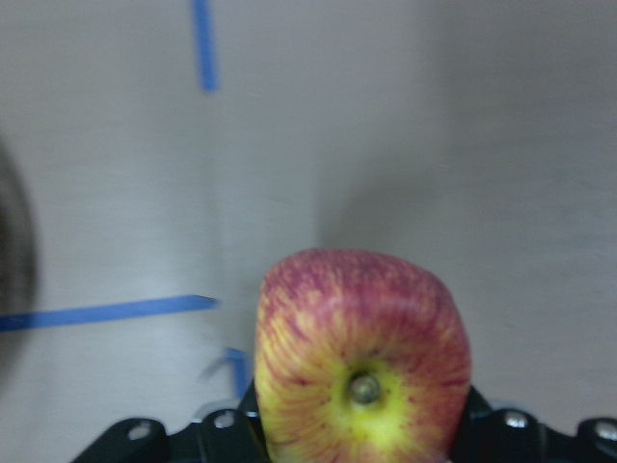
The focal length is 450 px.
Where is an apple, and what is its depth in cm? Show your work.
Position in the image: (362, 357)
Edge pixels: (255, 355), (469, 355)
Size in the image = 469 - 255 = 214 px
Actual size ~ 5.6 cm
Depth = focal length * actual size / size in the image = 450 * 5.6 / 214 = 11.8 cm
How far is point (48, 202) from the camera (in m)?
0.270
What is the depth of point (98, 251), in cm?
27.3
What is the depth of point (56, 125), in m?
0.265
